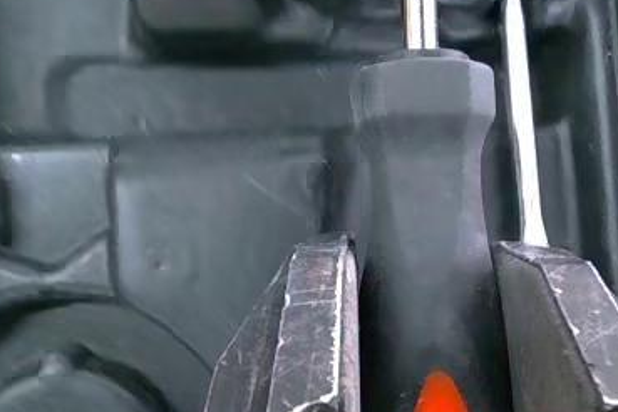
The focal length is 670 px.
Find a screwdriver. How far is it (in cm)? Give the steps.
Position in the image: (426, 99)
Opposite edges: (363, 157), (482, 151)
Size in the image = sqrt((482 - 363)^2 + (157 - 151)^2) = 119 px
True size: about 1.6 cm
Distance = focal length * true size / size in the image = 670 * 1.6 / 119 = 9.0 cm
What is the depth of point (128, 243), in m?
0.100
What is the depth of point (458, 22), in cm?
12.3
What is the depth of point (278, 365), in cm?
6.5
